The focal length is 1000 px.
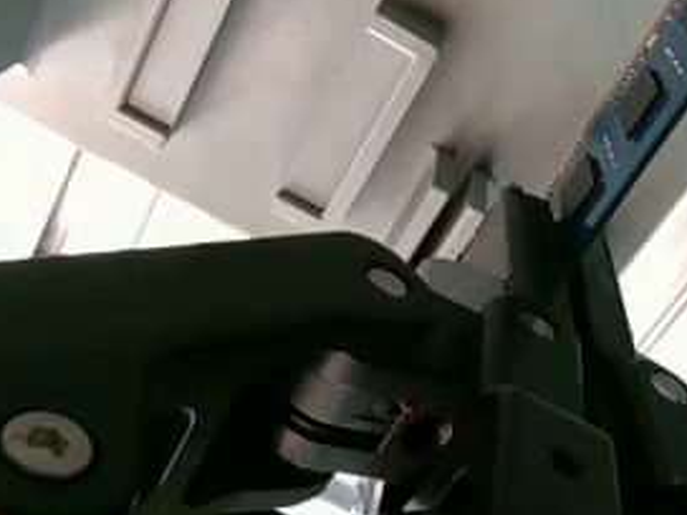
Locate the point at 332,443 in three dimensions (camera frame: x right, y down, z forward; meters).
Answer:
(-0.001, 0.021, 0.114)

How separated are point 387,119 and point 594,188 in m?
0.095

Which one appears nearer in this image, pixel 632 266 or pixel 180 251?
pixel 180 251

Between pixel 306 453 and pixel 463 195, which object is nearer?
pixel 306 453

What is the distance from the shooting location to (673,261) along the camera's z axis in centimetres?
26.7

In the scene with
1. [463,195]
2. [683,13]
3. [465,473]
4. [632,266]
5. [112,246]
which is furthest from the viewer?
[112,246]

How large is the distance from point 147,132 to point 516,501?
189 millimetres

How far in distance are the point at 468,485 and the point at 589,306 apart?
54 mm

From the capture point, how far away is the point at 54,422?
0.264ft

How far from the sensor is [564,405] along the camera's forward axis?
108 mm

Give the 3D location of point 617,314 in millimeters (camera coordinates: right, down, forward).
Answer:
(40, 8, 144)

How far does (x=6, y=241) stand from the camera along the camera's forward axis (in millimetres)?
299

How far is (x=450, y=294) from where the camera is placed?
13.7cm

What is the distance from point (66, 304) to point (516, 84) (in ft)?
0.571

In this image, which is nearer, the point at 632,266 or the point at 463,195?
the point at 463,195

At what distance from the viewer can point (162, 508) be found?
0.326ft

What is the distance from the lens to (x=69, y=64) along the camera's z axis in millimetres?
264

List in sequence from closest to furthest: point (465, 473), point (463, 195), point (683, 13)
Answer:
point (465, 473), point (683, 13), point (463, 195)

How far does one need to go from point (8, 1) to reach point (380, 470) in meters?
0.164

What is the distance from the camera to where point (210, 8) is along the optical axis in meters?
0.242

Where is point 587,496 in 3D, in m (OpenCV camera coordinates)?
(0.023, 0.022, 0.089)

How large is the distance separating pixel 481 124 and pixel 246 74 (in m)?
0.059

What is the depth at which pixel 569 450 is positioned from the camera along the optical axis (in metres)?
0.095
